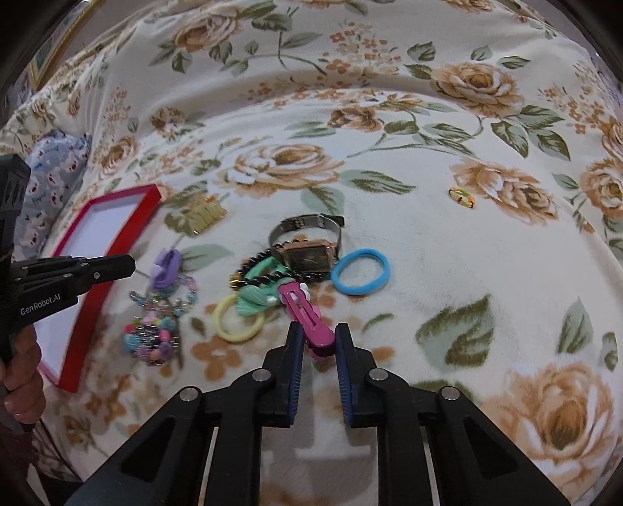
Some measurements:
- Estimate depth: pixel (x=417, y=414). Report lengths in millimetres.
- 61 mm
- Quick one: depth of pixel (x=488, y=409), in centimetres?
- 9.4 cm
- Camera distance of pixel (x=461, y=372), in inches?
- 4.5 in
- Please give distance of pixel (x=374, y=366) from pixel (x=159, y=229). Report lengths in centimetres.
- 28.4 cm
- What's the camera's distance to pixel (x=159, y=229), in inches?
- 9.8 in
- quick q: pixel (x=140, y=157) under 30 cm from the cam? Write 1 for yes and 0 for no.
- 0
